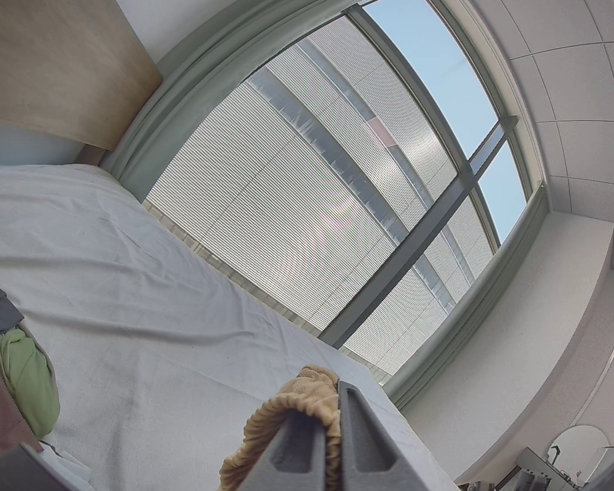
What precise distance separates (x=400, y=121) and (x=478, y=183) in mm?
846

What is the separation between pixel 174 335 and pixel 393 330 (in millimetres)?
1476

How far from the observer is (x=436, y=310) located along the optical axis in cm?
161.5

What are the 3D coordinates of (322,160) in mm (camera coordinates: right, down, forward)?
(79, -472, 1224)

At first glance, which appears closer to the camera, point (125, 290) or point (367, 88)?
point (125, 290)

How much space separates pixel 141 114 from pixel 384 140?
1298 millimetres

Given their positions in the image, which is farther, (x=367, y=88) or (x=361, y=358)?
(x=361, y=358)

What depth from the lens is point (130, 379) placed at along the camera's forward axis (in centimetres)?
27.7

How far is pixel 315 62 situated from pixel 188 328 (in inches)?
55.58

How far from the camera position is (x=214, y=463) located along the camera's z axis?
245 mm

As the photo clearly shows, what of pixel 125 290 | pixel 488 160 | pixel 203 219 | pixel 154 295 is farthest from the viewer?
pixel 488 160

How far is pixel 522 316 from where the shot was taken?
4.516 ft

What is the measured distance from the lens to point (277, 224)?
3.998ft

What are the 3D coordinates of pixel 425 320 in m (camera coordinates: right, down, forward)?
(0.946, 0.587, 1.596)

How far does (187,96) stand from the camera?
0.816 meters

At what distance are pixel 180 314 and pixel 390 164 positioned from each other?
4.509ft

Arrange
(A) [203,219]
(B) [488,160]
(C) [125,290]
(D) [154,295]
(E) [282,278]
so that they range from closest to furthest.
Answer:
1. (C) [125,290]
2. (D) [154,295]
3. (A) [203,219]
4. (E) [282,278]
5. (B) [488,160]

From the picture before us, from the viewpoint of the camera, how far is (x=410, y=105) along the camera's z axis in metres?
1.313

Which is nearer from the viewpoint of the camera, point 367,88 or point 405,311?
point 367,88

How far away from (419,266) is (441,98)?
1266mm

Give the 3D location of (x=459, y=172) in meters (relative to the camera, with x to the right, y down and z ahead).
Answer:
(1.184, -0.604, 1.525)

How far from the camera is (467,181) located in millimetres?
1433

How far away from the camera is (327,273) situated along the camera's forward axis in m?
1.377
